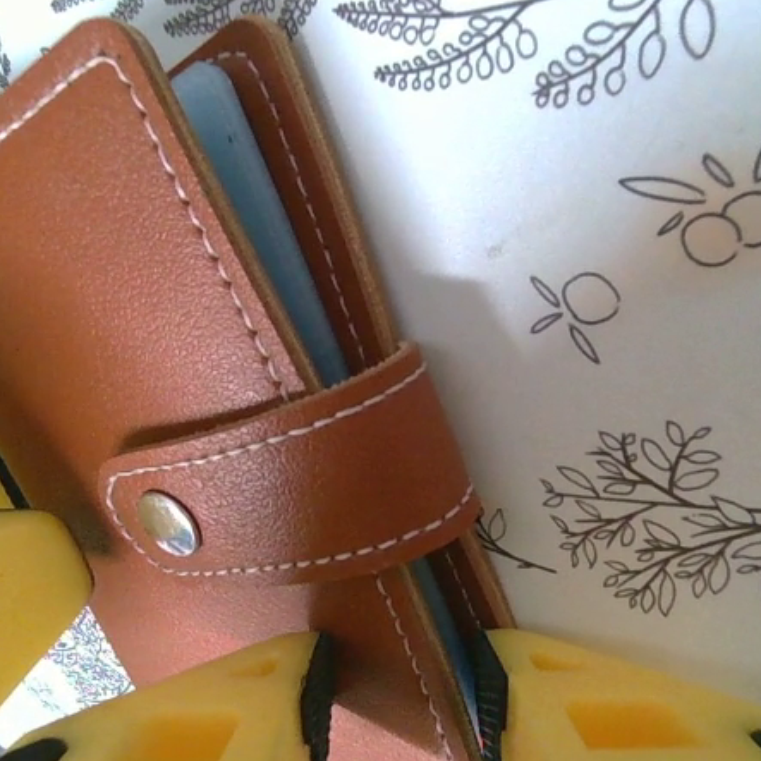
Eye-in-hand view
How far do I need to slide sideways to line up with the strap at pixel <306, 487> (meters)?
Answer:
left 0.011 metres
